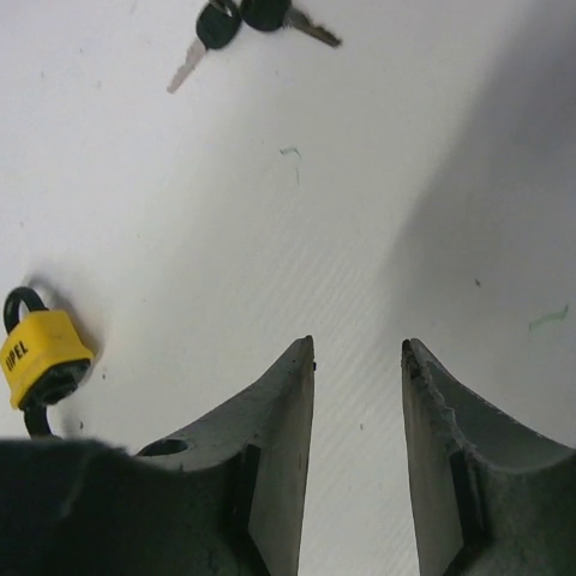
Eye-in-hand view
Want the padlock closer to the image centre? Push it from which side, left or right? left
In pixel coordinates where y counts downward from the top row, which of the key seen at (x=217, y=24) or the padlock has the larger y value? the padlock
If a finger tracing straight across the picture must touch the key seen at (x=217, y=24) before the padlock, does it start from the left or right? right
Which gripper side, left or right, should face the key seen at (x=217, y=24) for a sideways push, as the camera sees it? left
